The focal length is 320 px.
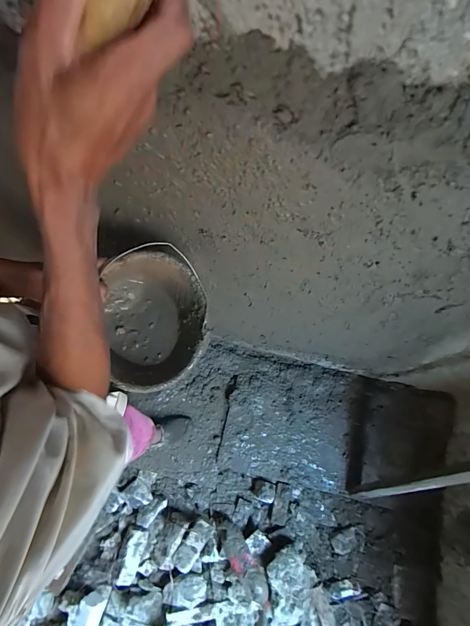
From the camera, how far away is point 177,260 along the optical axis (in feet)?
2.052

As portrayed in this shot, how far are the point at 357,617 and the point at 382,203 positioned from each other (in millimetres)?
1544

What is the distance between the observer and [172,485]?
1.316m

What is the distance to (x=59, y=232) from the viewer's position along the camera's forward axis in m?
0.254

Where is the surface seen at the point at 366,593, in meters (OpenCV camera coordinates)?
(0.539, 1.157, 1.162)

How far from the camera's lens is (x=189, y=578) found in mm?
1147

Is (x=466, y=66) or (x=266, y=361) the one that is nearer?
(x=466, y=66)

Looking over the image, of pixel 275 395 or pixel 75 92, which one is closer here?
pixel 75 92

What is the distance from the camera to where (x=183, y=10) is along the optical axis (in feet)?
0.669

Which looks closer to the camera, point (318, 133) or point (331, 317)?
point (318, 133)

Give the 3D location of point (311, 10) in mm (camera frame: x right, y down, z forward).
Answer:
(69, -268, 345)

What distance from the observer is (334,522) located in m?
1.271

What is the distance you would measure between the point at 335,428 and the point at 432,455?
0.408 meters

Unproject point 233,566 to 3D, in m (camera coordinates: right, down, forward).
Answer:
(-0.005, 0.986, 1.098)

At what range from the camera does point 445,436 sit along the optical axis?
131.6 centimetres

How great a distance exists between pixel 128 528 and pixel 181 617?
0.386 meters

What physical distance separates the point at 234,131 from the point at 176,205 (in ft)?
0.624

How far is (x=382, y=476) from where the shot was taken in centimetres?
135.0

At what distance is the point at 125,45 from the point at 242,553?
1.428m

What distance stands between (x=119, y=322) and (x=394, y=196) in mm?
560

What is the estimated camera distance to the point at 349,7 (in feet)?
1.107

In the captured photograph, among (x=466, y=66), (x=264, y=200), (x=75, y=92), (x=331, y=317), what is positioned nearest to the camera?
(x=75, y=92)

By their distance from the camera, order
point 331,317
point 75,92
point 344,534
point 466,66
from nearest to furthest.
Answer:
point 75,92
point 466,66
point 331,317
point 344,534
